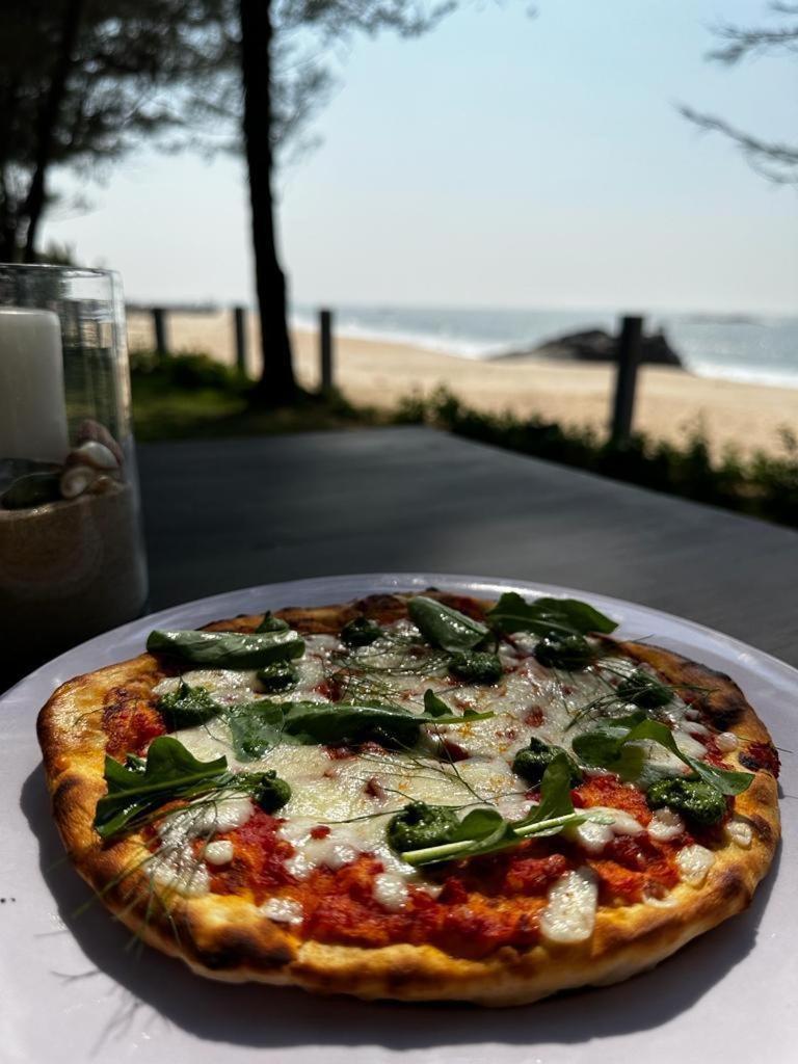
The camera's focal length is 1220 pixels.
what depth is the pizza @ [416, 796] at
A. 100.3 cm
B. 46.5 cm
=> B
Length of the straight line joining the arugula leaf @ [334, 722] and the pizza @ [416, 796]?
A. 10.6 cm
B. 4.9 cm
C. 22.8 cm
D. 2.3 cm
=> B
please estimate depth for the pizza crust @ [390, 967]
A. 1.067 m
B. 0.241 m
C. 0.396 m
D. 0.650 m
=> C
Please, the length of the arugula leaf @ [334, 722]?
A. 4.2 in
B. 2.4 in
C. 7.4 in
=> A
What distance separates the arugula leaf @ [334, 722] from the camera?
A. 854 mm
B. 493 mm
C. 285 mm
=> B
